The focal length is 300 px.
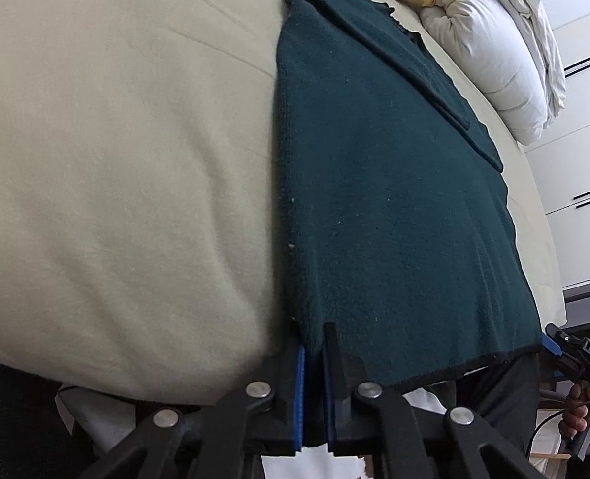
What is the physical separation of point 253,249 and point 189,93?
82 mm

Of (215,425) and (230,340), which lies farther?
(230,340)

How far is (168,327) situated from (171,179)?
57 millimetres

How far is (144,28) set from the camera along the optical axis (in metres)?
0.12

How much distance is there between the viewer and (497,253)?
11.62 inches

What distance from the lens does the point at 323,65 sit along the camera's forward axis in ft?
0.65

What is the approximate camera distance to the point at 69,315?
0.251 feet

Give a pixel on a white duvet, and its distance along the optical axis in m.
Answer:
(491, 44), 0.531 m

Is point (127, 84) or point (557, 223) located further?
point (557, 223)

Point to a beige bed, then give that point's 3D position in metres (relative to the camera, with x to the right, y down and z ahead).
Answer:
(87, 133), at (-0.082, -0.043, 0.094)

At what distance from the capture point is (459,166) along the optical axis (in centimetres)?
31.1

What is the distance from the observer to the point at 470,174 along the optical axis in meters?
0.33

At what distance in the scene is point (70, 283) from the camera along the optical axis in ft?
0.26

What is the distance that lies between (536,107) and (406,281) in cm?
97.3

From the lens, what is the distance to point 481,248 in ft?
0.86

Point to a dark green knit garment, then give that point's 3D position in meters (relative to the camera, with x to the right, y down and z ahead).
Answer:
(387, 207), at (0.059, -0.021, 0.187)

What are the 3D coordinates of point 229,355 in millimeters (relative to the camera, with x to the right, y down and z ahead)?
(-25, 43, 105)

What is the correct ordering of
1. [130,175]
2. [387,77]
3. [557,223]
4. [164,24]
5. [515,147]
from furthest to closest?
[557,223] > [515,147] > [387,77] > [164,24] > [130,175]

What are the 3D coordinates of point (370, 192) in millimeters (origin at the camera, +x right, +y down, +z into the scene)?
(46, -30, 182)

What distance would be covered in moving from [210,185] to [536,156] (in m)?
2.15
